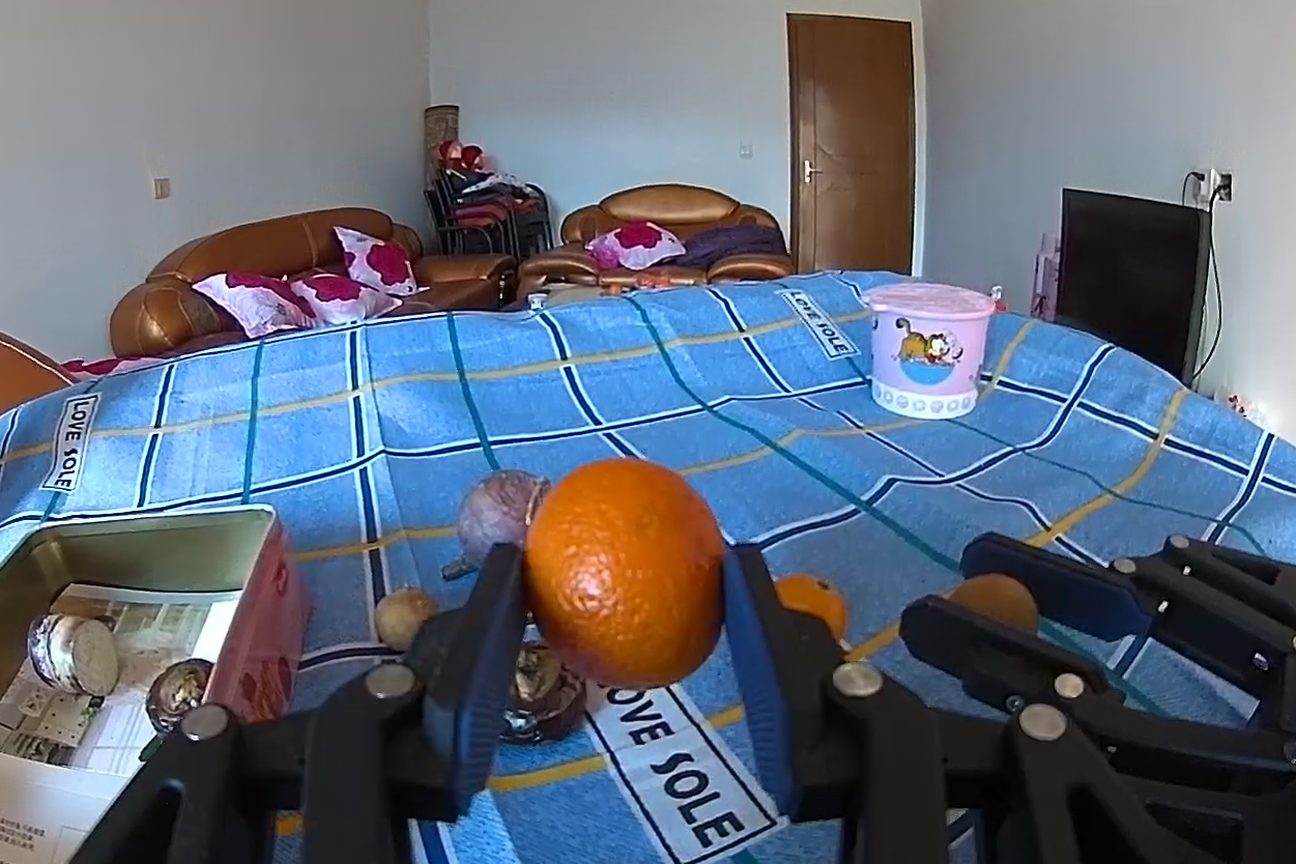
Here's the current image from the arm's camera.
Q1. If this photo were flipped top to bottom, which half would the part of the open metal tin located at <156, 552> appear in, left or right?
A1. Left

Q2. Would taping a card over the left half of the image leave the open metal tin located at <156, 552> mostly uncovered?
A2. No

